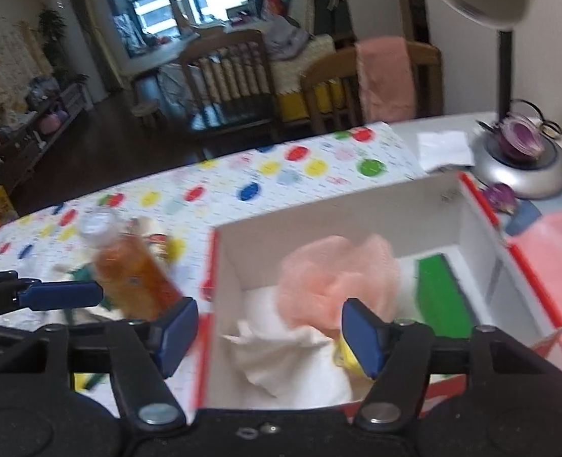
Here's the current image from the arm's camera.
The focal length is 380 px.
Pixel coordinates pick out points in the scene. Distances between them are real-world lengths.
Question: Measure how far point (377, 32) and point (6, 82) are from each other.
Answer: 3.42 meters

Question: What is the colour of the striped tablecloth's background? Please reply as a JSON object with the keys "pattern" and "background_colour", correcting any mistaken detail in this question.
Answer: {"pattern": "polka dots, not stripes", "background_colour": "white"}

Question: Figure out the depth difference between point (74, 69) and the closer point (377, 32)
Answer: 2.06 meters

Question: Please tell me the depth of the spot seen at (335, 277) as seen from the camera.
Answer: 0.34 meters

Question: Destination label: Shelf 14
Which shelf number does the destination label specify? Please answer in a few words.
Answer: Shelf 14

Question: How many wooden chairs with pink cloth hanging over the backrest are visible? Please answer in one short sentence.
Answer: There is one such chair.

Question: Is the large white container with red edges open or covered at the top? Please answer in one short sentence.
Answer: The container is open at the top.

